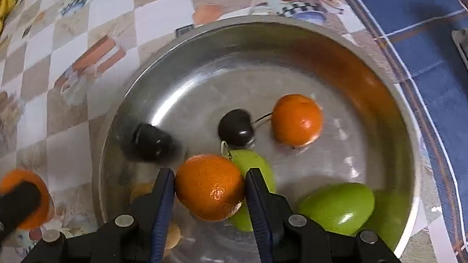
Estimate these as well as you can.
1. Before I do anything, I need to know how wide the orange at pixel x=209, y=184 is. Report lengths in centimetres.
3.5 cm
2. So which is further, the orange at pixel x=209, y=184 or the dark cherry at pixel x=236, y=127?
The dark cherry
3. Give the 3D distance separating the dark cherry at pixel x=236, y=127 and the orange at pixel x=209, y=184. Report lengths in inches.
2.7 in
